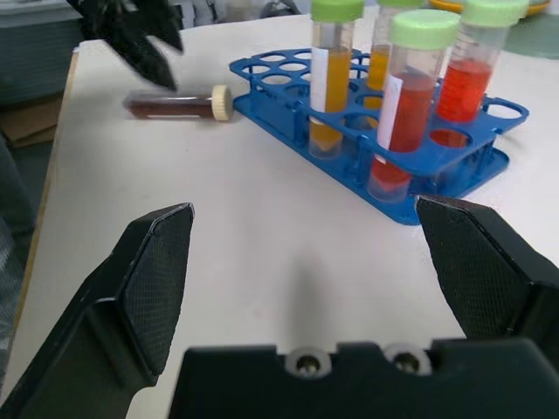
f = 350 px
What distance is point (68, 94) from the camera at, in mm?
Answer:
~415 millimeters.
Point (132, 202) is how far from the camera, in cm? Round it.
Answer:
~26 centimeters.
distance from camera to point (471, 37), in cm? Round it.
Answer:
~21 centimeters.
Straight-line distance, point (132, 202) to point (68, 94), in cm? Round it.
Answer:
~25 centimeters.
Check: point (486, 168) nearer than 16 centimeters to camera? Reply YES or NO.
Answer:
NO.
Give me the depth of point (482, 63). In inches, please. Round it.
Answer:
~9 inches.
